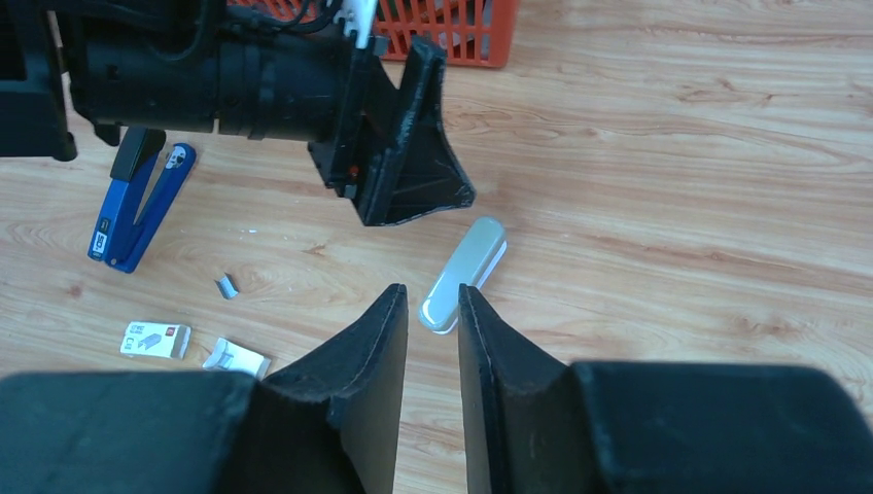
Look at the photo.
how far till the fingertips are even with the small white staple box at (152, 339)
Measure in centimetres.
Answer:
About 10.9 centimetres.
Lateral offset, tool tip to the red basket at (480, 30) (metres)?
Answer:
Right by 0.050 metres.
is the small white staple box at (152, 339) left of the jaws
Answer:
Yes.
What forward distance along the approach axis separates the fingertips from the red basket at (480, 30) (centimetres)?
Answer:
About 33.9 centimetres.
